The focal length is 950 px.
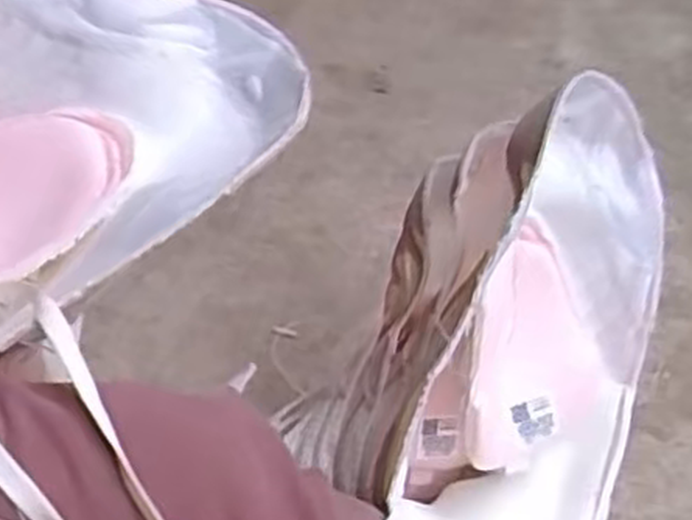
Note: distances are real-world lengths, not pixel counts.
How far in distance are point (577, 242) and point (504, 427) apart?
98 mm

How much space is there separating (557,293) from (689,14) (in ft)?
1.985

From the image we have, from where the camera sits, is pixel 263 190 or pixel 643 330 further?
pixel 263 190

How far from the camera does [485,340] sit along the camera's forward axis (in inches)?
18.28

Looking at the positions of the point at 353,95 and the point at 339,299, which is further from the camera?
the point at 353,95

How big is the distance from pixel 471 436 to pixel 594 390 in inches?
3.41

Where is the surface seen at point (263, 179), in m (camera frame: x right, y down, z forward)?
(-0.072, -0.069, 0.818)

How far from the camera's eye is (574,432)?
53.1 centimetres

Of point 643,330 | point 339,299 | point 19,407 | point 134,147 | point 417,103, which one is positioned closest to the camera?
point 19,407

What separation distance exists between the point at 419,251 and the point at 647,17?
23.77 inches

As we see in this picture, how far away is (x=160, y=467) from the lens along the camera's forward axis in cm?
30.4

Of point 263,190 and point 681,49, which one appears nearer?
point 263,190

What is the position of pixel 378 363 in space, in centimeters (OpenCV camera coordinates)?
(1.5, 5.0, 47.1)

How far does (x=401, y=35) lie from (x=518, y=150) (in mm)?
562

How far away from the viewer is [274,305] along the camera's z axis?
0.761m

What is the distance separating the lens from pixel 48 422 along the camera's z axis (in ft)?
0.966

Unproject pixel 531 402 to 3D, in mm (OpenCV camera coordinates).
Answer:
(90, 71, 497)

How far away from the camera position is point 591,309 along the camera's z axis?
51.6 centimetres

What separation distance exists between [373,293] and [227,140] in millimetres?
415

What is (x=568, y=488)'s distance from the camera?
516 mm

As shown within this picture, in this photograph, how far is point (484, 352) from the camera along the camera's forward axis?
46.6cm

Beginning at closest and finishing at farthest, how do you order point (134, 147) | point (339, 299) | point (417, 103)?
point (134, 147) < point (339, 299) < point (417, 103)

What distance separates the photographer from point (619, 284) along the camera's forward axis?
1.645ft
